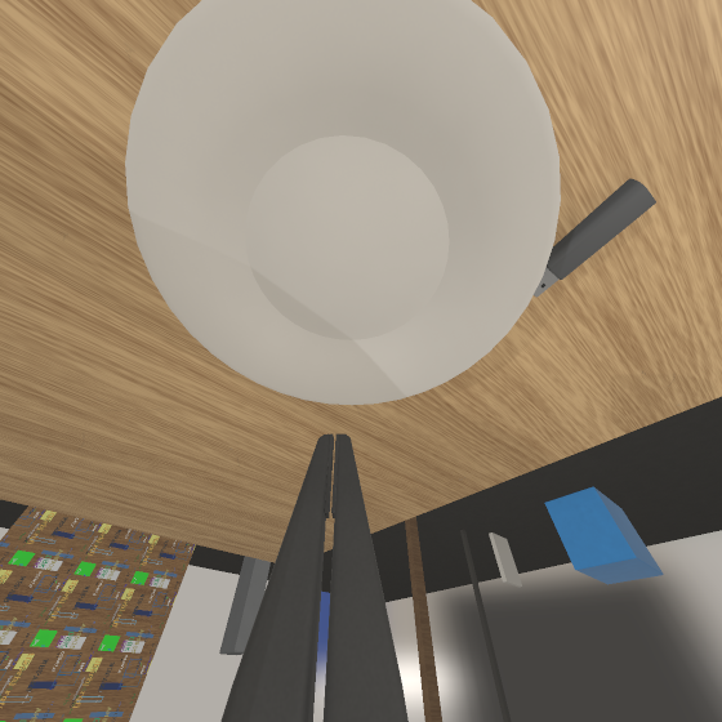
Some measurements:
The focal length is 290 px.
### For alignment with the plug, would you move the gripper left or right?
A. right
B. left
A

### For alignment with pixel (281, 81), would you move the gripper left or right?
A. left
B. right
A

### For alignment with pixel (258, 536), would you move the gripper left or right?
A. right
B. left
B

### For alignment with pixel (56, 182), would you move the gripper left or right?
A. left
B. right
A

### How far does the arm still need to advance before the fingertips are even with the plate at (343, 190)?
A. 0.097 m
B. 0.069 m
B

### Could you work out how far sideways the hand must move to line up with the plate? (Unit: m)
right by 0.004 m

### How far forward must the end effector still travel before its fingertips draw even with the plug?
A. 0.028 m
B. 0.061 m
B

